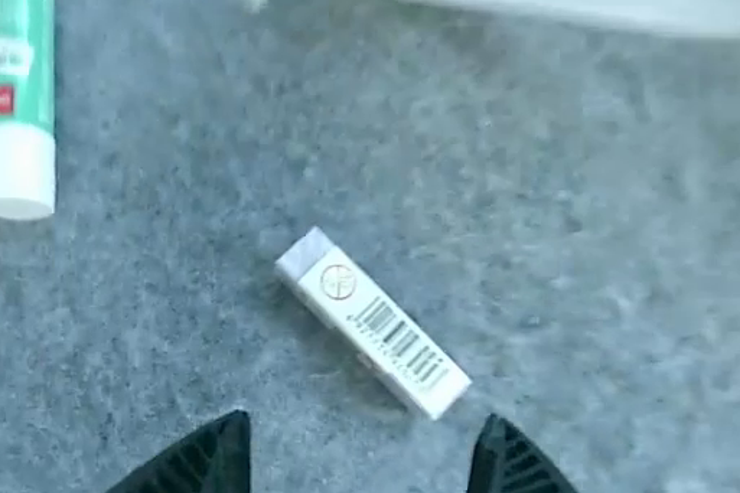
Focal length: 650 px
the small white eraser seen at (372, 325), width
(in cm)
about 1.6cm
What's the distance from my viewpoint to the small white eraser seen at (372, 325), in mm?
about 172mm
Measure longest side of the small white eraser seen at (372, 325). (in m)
about 0.060m
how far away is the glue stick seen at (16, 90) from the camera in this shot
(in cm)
about 17.7cm
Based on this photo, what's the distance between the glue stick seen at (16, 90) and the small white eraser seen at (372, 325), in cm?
about 11.5cm
